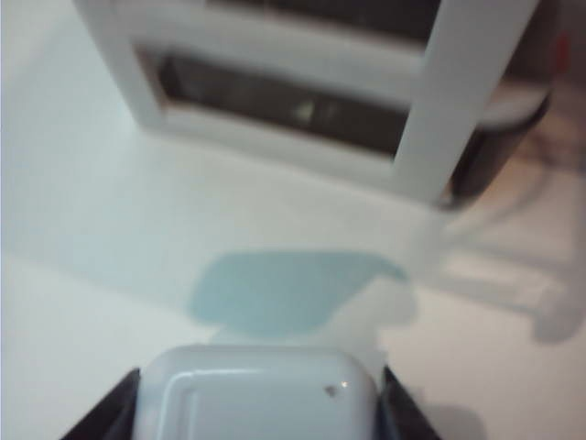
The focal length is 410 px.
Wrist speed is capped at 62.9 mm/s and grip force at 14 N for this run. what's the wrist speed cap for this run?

62.9 mm/s

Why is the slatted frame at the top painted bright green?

It isn't green, the slatted frame is white or pale grey.

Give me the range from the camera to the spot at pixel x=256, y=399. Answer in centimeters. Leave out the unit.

8.2

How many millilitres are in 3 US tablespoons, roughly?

3 US tablespoons is about 44 mL.

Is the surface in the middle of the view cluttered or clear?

clear, just shadows on it

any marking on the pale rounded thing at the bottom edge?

a small dark spot near its upper right

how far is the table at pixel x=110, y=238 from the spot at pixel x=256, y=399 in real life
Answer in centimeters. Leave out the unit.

10.8

